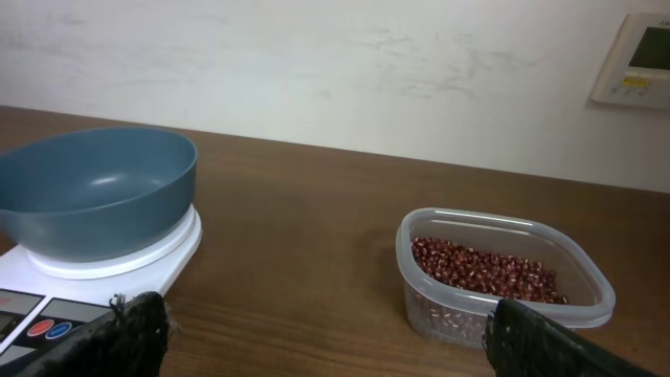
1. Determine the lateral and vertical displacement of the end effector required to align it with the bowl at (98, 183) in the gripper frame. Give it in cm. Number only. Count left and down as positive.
(25.5, 7.7)
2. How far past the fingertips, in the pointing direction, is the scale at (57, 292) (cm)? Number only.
13.8
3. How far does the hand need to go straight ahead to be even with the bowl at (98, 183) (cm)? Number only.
26.1
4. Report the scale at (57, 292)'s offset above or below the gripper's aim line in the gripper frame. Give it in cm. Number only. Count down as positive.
11.9
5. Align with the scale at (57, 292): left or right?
left
